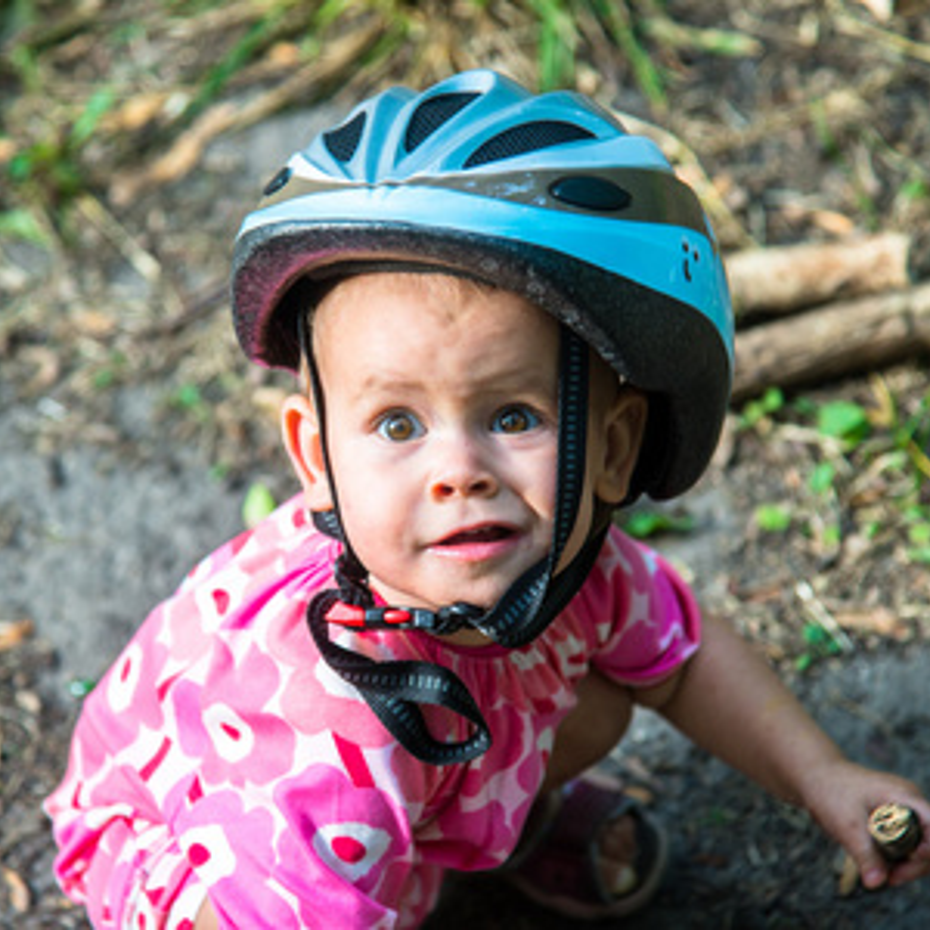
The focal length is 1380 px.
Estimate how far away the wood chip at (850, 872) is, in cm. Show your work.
Opposite edges: (850, 856), (843, 897)
Actual span ≈ 8.2 cm
Span in the image = √((850 - 843)² + (897 - 856)²) = 42 px
Depth = focal length · actual span / span in the image = 1380 · 8.2 / 42 = 269.4 cm
